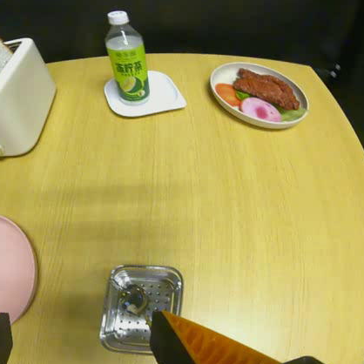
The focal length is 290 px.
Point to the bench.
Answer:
(215, 218)

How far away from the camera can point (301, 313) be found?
0.331m

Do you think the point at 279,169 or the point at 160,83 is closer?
the point at 279,169

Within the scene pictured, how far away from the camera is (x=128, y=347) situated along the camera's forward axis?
0.279 meters

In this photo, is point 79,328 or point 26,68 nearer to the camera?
point 79,328

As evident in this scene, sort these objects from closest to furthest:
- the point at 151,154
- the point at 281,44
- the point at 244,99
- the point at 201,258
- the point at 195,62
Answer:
the point at 201,258 < the point at 151,154 < the point at 244,99 < the point at 195,62 < the point at 281,44

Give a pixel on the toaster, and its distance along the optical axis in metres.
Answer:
[1,100], 0.341 metres

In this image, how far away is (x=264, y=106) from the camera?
51.3 cm

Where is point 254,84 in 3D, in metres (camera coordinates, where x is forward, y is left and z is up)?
(0.528, -0.158, 0.217)

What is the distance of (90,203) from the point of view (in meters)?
0.403

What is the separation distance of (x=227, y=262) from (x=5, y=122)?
1.318ft

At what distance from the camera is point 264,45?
699mm

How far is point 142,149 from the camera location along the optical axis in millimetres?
468

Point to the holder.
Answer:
(141, 307)

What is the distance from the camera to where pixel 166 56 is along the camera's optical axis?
64.7cm

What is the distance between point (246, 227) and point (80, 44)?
634 millimetres

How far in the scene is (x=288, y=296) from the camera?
13.55 inches

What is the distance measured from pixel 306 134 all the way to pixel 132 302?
45.8 centimetres

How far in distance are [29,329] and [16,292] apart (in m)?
0.062

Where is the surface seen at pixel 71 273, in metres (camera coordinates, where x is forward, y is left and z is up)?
(0.341, 0.142, -0.140)
